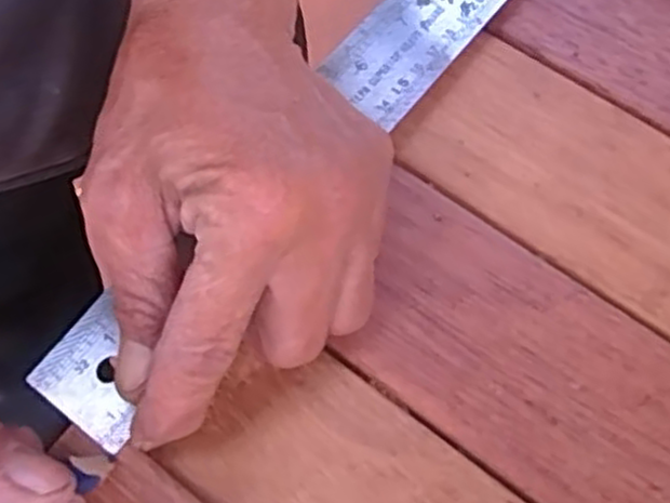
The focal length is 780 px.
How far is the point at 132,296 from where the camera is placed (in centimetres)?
22.1

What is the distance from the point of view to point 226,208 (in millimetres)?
193

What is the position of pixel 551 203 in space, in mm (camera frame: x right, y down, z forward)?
(75, -17, 265)

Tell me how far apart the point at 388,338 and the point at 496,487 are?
0.055 m

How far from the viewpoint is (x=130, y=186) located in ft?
0.683

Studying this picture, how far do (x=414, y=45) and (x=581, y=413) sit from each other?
139 millimetres

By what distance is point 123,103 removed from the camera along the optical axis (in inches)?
8.33

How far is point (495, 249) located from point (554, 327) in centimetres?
3.2

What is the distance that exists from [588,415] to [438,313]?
0.181 ft

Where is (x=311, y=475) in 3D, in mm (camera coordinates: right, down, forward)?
(-6, 65, 235)

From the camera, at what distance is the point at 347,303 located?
9.05 inches

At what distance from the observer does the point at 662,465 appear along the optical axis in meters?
0.229

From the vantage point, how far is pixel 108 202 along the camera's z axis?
0.210 metres

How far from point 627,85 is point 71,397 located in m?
0.218

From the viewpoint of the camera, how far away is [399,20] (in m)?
0.287

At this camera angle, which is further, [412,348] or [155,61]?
[412,348]

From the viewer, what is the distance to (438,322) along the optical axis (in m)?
0.251

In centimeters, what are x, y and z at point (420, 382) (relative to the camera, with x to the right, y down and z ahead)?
(2.7, 4.0, 24.3)

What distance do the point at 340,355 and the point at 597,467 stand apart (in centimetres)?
8.4
